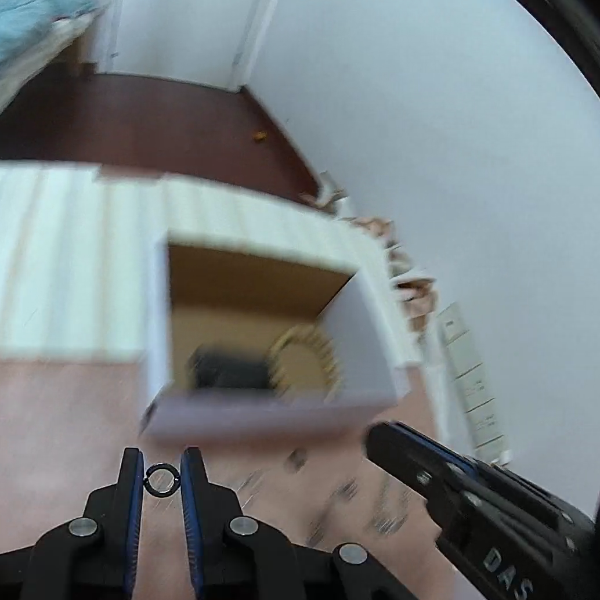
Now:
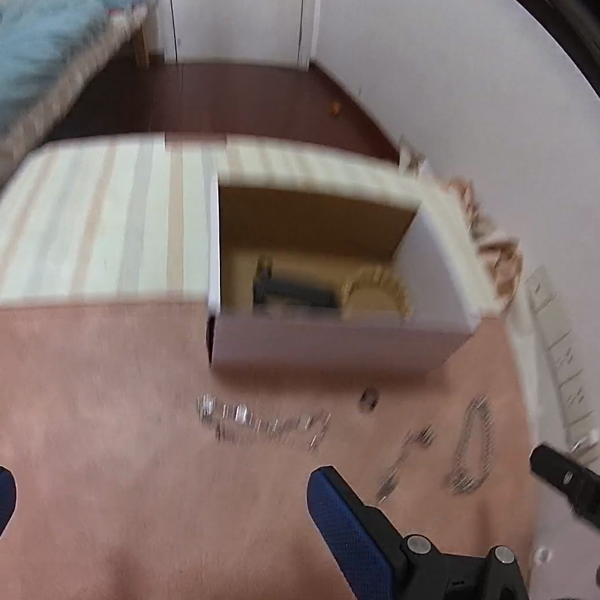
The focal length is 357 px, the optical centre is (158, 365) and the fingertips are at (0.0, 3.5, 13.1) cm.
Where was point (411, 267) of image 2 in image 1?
[340, 331]
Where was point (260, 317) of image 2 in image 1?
[200, 399]
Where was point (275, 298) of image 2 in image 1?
[212, 375]
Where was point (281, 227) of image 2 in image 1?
[215, 287]
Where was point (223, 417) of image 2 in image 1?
[158, 483]
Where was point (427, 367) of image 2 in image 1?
[352, 427]
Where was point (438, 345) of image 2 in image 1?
[365, 412]
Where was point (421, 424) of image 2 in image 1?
[345, 478]
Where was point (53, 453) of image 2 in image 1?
out of view
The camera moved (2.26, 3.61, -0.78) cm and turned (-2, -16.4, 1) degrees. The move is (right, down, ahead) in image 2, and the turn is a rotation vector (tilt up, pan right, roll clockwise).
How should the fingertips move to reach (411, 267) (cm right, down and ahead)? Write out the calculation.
In image 1: (340, 331)
Lens distortion: too large to triangulate
Depth ≈ 23.8 cm
Right of the camera ≈ 21.3 cm
Down from the camera ≈ -8.3 cm
From the fingertips = (right, down, depth) - fingertips = (21.3, -8.3, 23.8) - (0.0, 3.5, 13.1) = (21.3, -11.8, 10.7) cm
Between the fingers? no
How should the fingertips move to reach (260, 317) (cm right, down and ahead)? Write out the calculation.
In image 1: (200, 399)
Lens distortion: small
With the camera's turn undone = (200, 399) rotated by (2, 16.4, -1) degrees = (311, 387)
Parallax in y = 387 - 317 = 70 px
Pixels from centre = 387 - 365 = 22 px
Depth = (focal length × move down - pixels from centre × move ahead) / parallax = (357 × 3.61 - 22 × (-0.78)) / 70 = (1288.77 - (-17.16)) / 70 = 1305.93 / 70 = 18.7 cm
Right of the camera ≈ 5.5 cm
Down from the camera ≈ -2.6 cm
From the fingertips = (right, down, depth) - fingertips = (5.5, -2.6, 18.7) - (0.0, 3.5, 13.1) = (5.5, -6.1, 5.6) cm
Between the fingers? no
